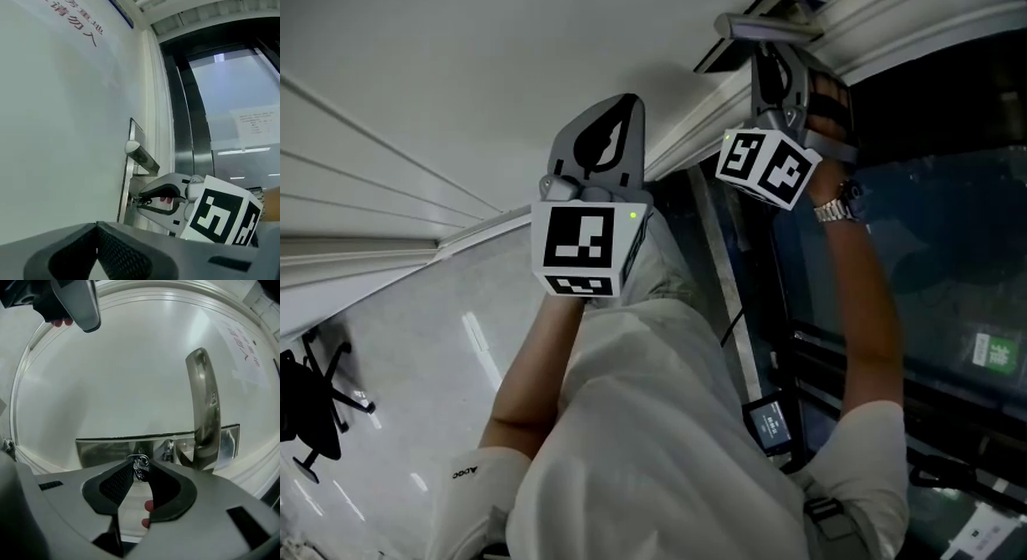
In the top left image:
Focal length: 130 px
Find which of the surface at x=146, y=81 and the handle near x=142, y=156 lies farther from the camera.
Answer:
the surface at x=146, y=81
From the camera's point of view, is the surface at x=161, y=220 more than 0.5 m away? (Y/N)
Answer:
N
